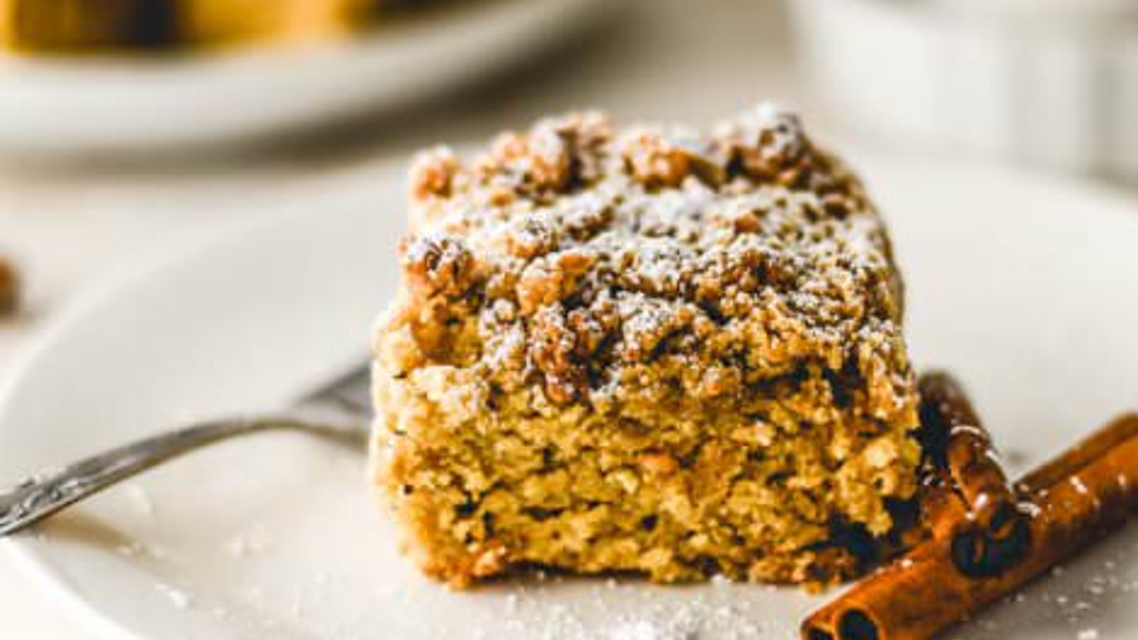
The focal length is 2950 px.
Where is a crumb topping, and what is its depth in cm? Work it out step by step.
Position in the image: (653, 263)
Edge pixels: (406, 243), (896, 282)
Apparent size = sqrt((896 - 406)^2 + (282 - 243)^2) = 492 px
True size ≈ 5.9 cm
Distance from the camera = focal length * true size / apparent size = 2950 * 5.9 / 492 = 35.4 cm
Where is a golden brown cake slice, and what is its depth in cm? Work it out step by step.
Position in the image: (646, 360)
Edge pixels: (379, 355), (908, 364)
Apparent size = sqrt((908 - 379)^2 + (364 - 355)^2) = 529 px
True size ≈ 6.3 cm
Distance from the camera = focal length * true size / apparent size = 2950 * 6.3 / 529 = 35.1 cm
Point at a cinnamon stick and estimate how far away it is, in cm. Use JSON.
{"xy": [1054, 539], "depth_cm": 34.7}
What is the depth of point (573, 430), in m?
0.349
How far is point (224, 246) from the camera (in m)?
0.420
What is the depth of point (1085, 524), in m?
0.349
